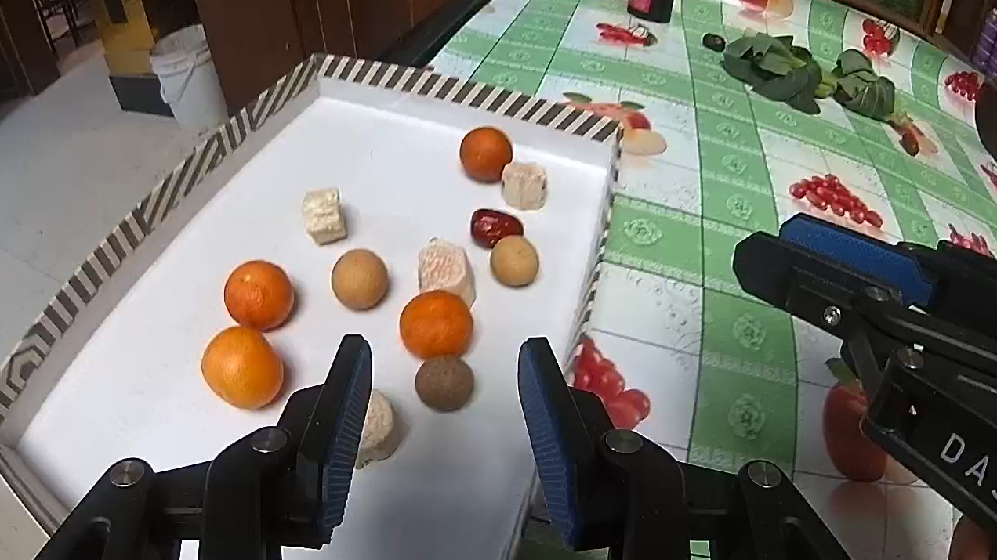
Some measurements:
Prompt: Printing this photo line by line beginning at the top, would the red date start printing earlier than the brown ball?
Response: yes

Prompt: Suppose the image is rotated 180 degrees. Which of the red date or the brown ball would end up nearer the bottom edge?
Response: the red date

